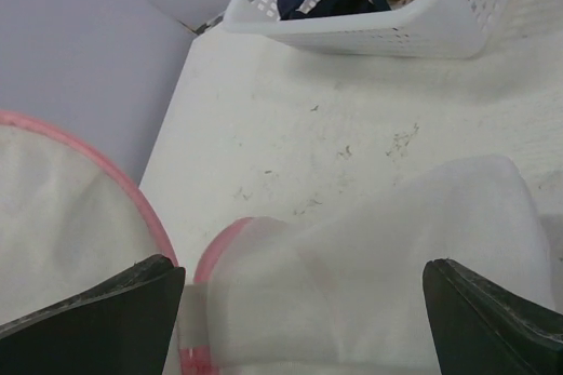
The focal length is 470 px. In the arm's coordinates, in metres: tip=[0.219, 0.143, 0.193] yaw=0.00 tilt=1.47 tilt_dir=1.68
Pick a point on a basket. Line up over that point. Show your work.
Basket: pixel (439, 27)
Spot straight below the gripper: (544, 363)
Gap right in the image ~ 0.011 m, after correcting for the viewing angle (in raw pixels, the point is left of the landing spot)
Gap up in the image ~ 0.219 m
Image right, in the arm's axes = (cos(yaw), sin(yaw)) = (cos(0.00), sin(0.00)) = (1.000, 0.000)
Image up, in the arm's axes = (-sin(yaw), cos(yaw)) = (0.000, 1.000)
Move = gap right * image right + gap up * image up = 0.011 * (1.000, 0.000) + 0.219 * (0.000, 1.000) = (0.011, 0.219) m
Target = tip + move = (0.219, 0.143) + (0.011, 0.219) = (0.230, 0.362) m
Length of the move = sqrt(0.011**2 + 0.219**2) = 0.219 m
Lined up to begin with (within 0.02 m)? 0.219 >= 0.02, so no
